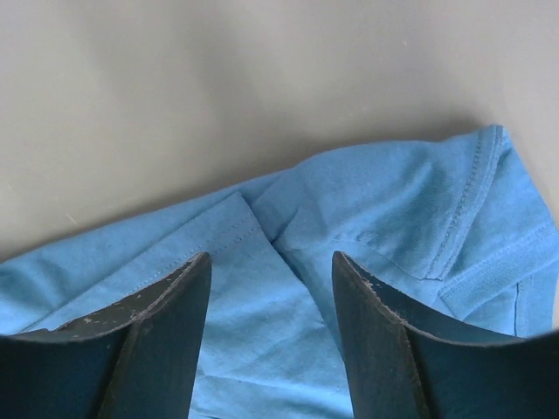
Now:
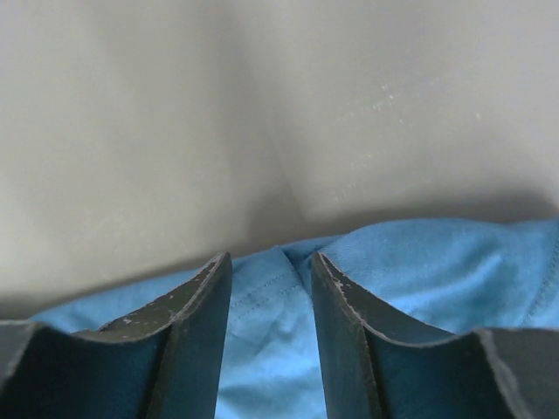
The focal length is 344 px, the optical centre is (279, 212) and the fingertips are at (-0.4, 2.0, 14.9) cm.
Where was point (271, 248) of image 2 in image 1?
[231, 191]
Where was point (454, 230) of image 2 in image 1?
[391, 149]
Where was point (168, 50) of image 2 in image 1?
out of view
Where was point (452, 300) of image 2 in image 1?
[394, 214]
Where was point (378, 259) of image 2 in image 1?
[326, 185]
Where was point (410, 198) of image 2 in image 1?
[351, 121]
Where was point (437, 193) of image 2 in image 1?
[375, 115]
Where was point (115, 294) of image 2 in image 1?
[79, 240]
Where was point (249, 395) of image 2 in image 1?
[210, 330]
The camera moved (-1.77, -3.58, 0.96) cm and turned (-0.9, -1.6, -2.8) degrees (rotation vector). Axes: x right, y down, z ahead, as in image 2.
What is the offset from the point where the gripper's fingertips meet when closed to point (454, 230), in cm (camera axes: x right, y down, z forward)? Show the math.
In image 1: (391, 149)
Lens distortion: small
Corrected for the turn = (391, 149) rotated by (0.9, 1.6, 2.8) degrees = (405, 149)
Shift in y = 149 - 230 = -81 px
Pixels from centre = 149 - 212 = -63 px
Depth = (focal length * move down - pixels from centre * move ahead) / shift = (344 * (-3.58) - (-63) * 0.96) / (-81) = (-1231.52 - (-60.48)) / (-81) = -1171.04 / (-81) = 14.5 cm
Right of the camera = (x - centre x) * depth / focal length = (454 - 279) * 14.5 / 344 = 7.4 cm
Down from the camera = (y - centre y) * depth / focal length = (230 - 212) * 14.5 / 344 = 0.8 cm
Offset = (right, down, depth) - fingertips = (7.4, 0.8, 14.5) - (-0.4, 2.0, 14.9) = (7.8, -1.2, -0.4) cm
Between the fingers? no
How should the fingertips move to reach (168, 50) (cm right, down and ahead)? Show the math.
In image 1: out of view, so can't triangulate
Depth by eye ≈ 13.9 cm
Right of the camera = (x - centre x) * depth / focal length = (168 - 279) * 13.9 / 344 = -4.5 cm
Down from the camera = (y - centre y) * depth / focal length = (50 - 212) * 13.9 / 344 = -6.5 cm
Offset = (right, down, depth) - fingertips = (-4.5, -6.5, 13.9) - (-0.4, 2.0, 14.9) = (-4.1, -8.5, -1.0) cm
Between the fingers? no
